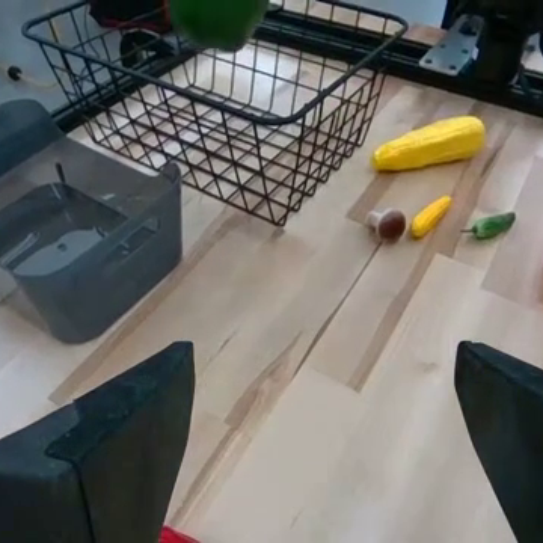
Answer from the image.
Which has fewer pixel columns between it and the image's left edge: the yellow squash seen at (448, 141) or the larger green fruit seen at (216, 23)?
=> the larger green fruit
If the robot kept only the left half of the image, would the yellow squash still be visible?
=> no
If a level laser beam moves upward across the image from its bottom, which of the larger green fruit seen at (216, 23) or the yellow squash does it cross first?
=> the yellow squash
